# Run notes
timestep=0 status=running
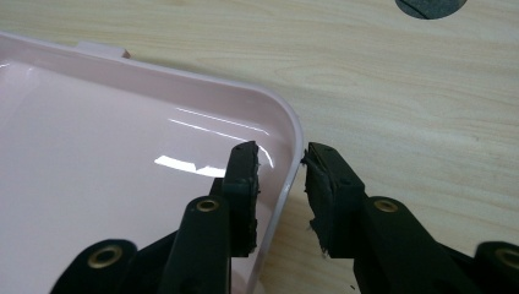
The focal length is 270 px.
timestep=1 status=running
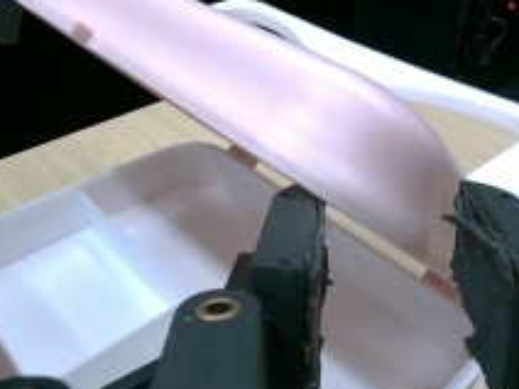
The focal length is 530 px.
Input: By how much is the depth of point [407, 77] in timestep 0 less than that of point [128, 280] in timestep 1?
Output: 9.5 centimetres
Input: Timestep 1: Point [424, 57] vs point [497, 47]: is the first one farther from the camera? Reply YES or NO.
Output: NO
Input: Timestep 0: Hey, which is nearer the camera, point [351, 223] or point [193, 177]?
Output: Point [351, 223]
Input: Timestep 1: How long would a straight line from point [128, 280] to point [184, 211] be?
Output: Around 5.7 centimetres
